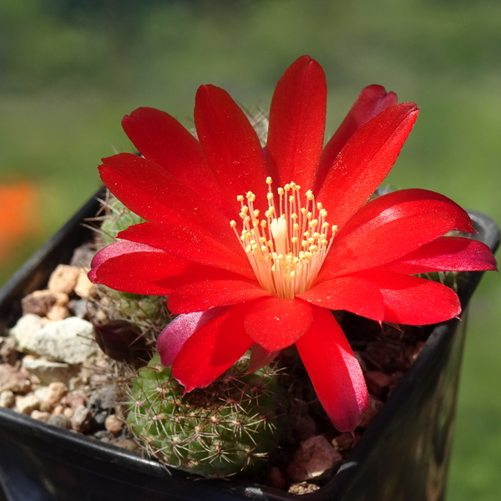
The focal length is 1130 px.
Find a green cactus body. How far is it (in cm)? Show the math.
Location: (209, 419)
Edge pixels: (129, 414), (284, 424)
Size in the image = sqrt((284 - 129)**2 + (424 - 414)**2) = 155 px
True size ~ 1.6 cm
Distance = focal length * true size / size in the image = 1130 * 1.6 / 155 = 11.7 cm
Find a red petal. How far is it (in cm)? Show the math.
Location: (148, 270)
Edge pixels: (93, 265), (240, 276)
Size in the image = sqrt((240 - 93)**2 + (276 - 265)**2) = 147 px
True size ~ 1.5 cm
Distance = focal length * true size / size in the image = 1130 * 1.5 / 147 = 11.5 cm
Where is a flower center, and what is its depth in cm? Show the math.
Location: (285, 240)
Edge pixels: (270, 178), (293, 296)
Size in the image = sqrt((293 - 270)**2 + (296 - 178)**2) = 120 px
True size ~ 1.4 cm
Distance = focal length * true size / size in the image = 1130 * 1.4 / 120 = 13.2 cm
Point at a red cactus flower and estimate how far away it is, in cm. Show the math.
Location: (280, 233)
Edge pixels: (103, 179), (493, 266)
Size in the image = sqrt((493 - 103)**2 + (266 - 179)**2) = 400 px
True size ~ 4.2 cm
Distance = focal length * true size / size in the image = 1130 * 4.2 / 400 = 11.9 cm
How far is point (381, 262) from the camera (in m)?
0.115
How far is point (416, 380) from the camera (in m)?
0.122
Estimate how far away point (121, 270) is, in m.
0.113
